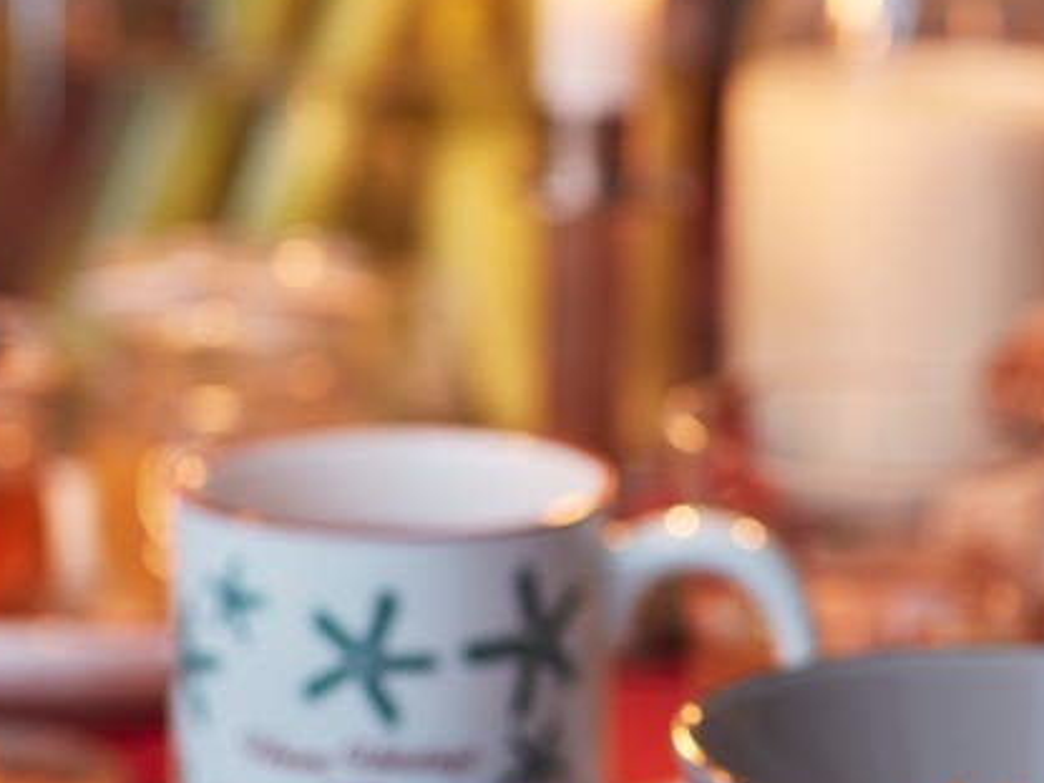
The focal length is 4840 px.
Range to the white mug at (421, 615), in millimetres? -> It's about 966 millimetres away.
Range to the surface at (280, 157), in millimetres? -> It's about 1347 millimetres away.
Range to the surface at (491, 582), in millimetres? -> It's about 968 millimetres away.
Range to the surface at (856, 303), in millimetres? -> It's about 1341 millimetres away.
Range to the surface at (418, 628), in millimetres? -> It's about 967 millimetres away.
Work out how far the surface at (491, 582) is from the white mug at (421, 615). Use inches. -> My estimate is 0.6 inches.
